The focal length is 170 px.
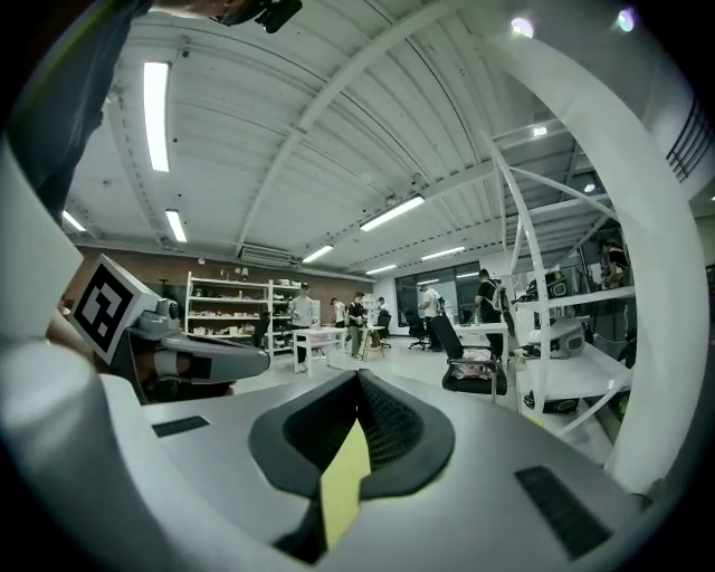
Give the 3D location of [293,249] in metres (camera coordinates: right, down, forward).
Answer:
(-1.821, -1.048, 4.394)

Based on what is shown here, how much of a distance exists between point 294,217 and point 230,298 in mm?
2435

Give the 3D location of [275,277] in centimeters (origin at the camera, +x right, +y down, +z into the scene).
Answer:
(-238.8, -29.0, 448.7)

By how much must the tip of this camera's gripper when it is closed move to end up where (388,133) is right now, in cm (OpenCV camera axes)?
(32.0, -174.2, 134.2)

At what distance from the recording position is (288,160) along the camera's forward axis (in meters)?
1.712

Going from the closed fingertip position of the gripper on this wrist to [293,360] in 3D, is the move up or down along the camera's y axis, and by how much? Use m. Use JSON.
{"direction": "down", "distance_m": 1.581}

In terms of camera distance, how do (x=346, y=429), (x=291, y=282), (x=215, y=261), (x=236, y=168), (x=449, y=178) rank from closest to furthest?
1. (x=346, y=429)
2. (x=236, y=168)
3. (x=449, y=178)
4. (x=215, y=261)
5. (x=291, y=282)

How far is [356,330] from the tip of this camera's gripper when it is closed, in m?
3.841

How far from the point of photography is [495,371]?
0.888 m

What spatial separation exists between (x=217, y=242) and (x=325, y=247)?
263.4 cm

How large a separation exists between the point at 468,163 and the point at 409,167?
32.94 inches

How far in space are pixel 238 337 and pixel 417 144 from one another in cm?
477.8

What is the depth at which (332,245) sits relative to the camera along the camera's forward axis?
3.661 m

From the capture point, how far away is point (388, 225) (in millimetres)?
3493

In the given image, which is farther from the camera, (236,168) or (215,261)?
(215,261)

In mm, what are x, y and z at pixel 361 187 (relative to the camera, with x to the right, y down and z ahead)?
(28, -1531, 2338)

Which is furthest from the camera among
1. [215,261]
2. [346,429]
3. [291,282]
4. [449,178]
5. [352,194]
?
[291,282]

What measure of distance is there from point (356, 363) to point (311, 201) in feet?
10.523

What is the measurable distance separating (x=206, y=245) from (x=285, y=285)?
89.65 inches

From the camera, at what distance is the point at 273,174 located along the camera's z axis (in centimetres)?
165.4

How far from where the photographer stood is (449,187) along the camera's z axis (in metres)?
2.010

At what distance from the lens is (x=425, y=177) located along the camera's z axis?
2.093m

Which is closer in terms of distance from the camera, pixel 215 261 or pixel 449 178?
pixel 449 178

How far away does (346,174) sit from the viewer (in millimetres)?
2069

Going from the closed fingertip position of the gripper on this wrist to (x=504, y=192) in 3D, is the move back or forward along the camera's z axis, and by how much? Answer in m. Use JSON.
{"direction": "forward", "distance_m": 0.815}

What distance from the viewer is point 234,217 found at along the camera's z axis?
8.471ft
